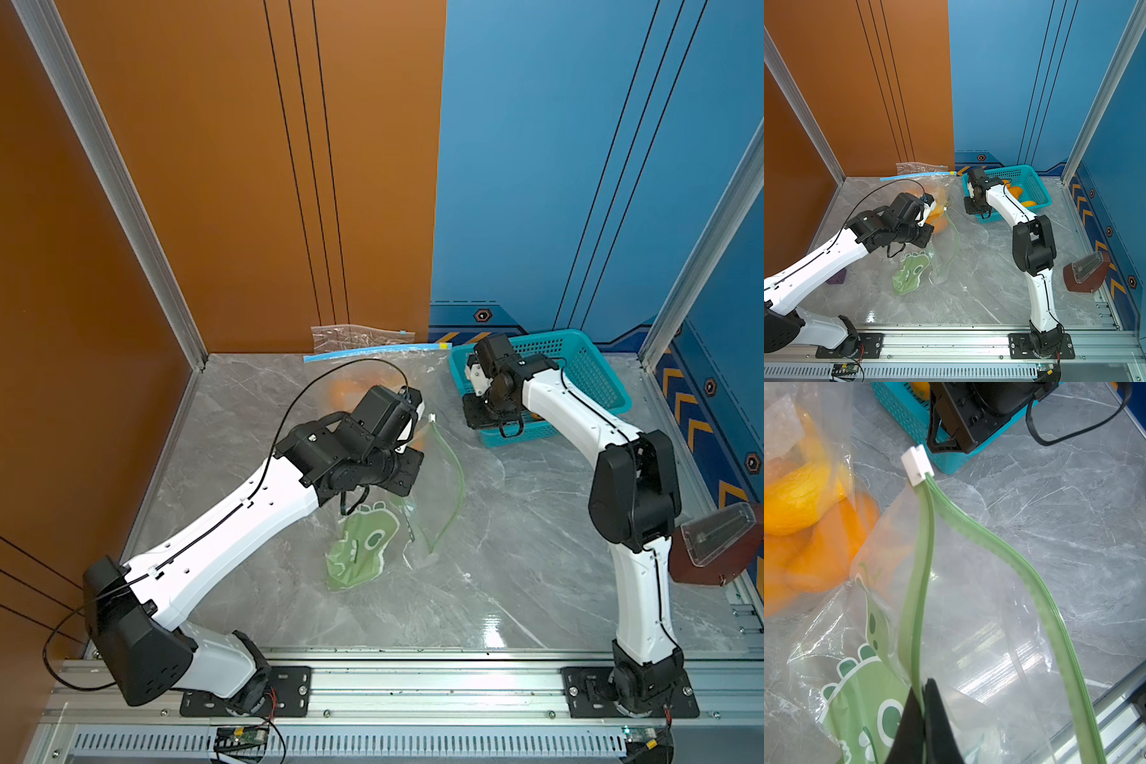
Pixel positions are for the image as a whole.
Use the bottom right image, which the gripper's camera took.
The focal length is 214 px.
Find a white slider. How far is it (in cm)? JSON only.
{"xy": [917, 465], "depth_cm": 11.2}
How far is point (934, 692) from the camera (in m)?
0.084
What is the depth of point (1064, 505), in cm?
38.3
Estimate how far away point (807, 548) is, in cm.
24.5
